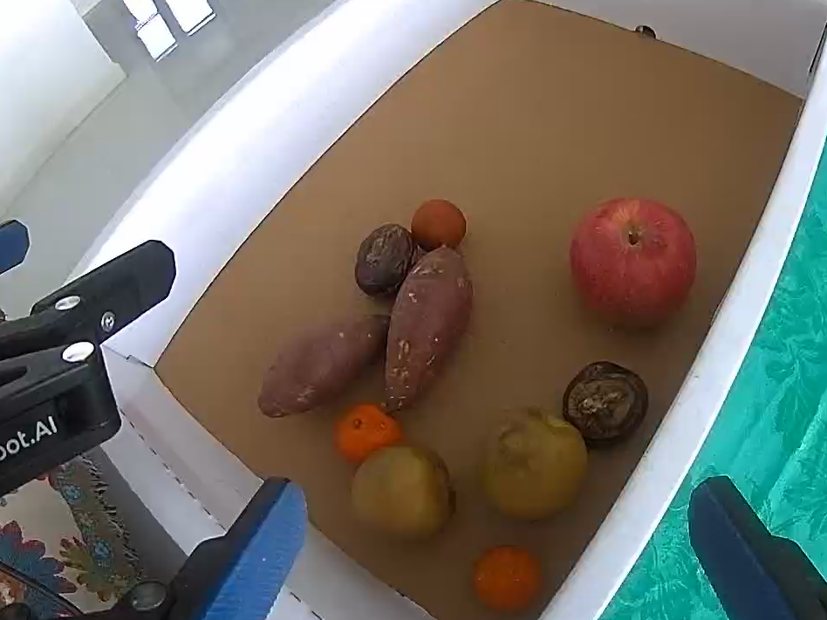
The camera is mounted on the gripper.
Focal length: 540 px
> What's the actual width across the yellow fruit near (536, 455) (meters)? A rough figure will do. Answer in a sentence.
The yellow fruit near (536, 455) is approximately 0.04 m in width.
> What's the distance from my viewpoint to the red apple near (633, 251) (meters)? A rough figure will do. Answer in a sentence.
From where the picture was taken, the red apple near (633, 251) is about 0.25 m away.
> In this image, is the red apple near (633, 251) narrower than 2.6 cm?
no
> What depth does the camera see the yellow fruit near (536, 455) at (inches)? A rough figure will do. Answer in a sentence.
The estimated depth of the yellow fruit near (536, 455) from the camera is 9 in.
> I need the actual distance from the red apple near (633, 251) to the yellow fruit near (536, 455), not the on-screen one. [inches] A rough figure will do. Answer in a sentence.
The vector from the red apple near (633, 251) to the yellow fruit near (536, 455) has a length of 4 in.
